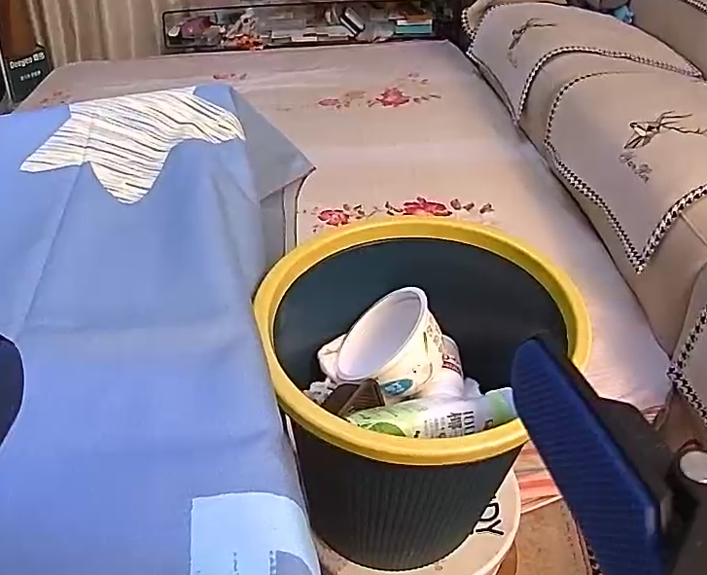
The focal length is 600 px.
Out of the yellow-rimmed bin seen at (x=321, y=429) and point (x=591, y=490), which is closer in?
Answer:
point (x=591, y=490)
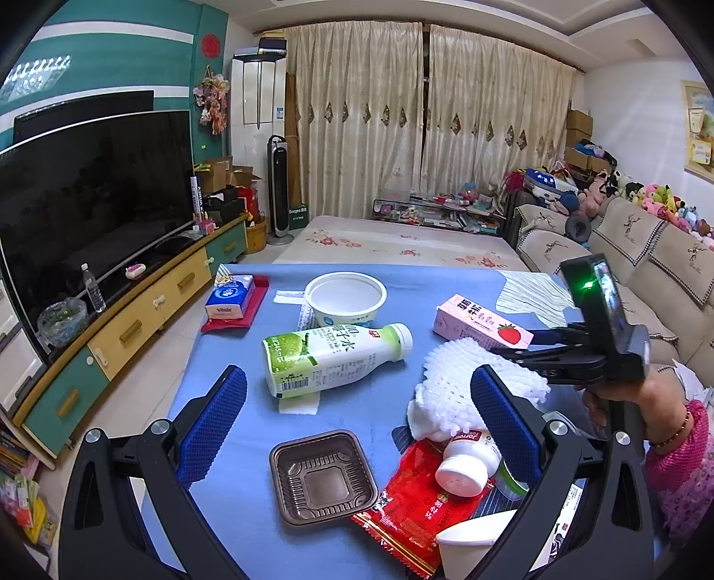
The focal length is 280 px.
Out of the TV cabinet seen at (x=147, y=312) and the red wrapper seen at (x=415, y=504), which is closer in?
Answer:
the red wrapper
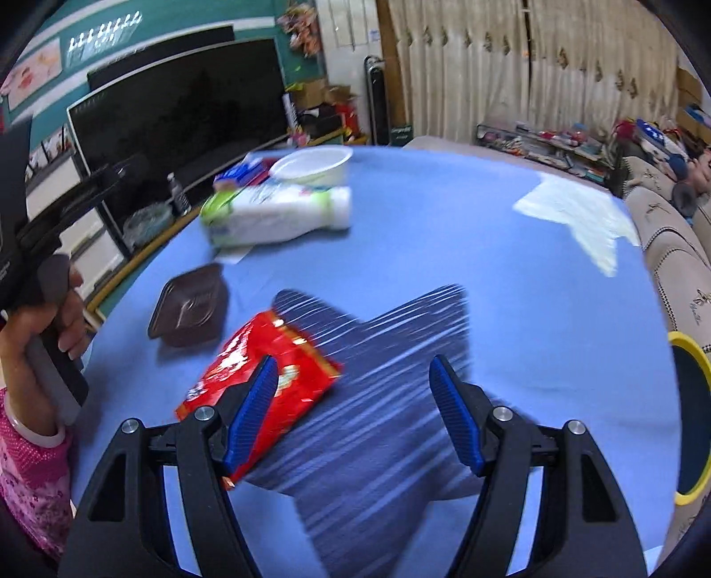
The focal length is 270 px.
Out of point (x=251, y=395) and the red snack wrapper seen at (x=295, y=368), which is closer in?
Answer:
point (x=251, y=395)
